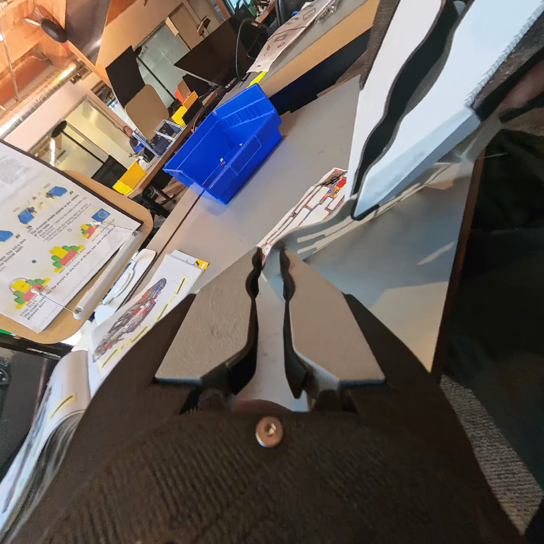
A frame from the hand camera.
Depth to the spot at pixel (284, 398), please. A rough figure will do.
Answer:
approx. 0.17 m
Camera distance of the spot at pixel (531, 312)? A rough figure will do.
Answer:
approx. 0.19 m
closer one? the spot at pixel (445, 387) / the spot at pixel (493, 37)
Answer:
the spot at pixel (493, 37)
